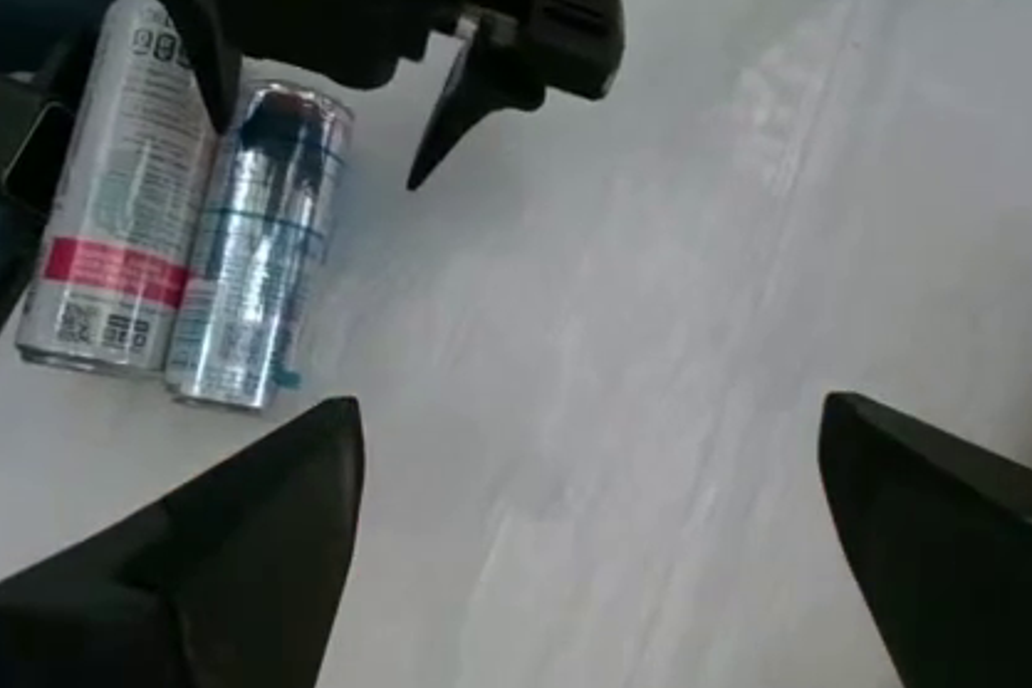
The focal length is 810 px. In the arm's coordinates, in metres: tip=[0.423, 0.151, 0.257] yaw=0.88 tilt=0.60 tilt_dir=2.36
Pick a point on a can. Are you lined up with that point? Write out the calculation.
Can: pixel (105, 300)
Going straight down, the gripper lands at: (505, 495)
Error right in the picture ≈ -0.152 m
Error up in the picture ≈ 0.070 m
Picture right, in the arm's axes = (cos(yaw), sin(yaw)) = (cos(0.88), sin(0.88)) = (0.637, 0.771)
Picture up, in the arm's axes = (-sin(yaw), cos(yaw)) = (-0.771, 0.637)
Move = error right × picture right + error up × picture up = -0.152 × (0.637, 0.771) + 0.070 × (-0.771, 0.637) = (-0.151, -0.073) m
New position = tip + move = (0.423, 0.151) + (-0.151, -0.073) = (0.272, 0.078) m
Length of the move = √((-0.151)² + (-0.073)²) = 0.168 m
Lined up (within 0.02 m)? 0.168 ≥ 0.02, so no
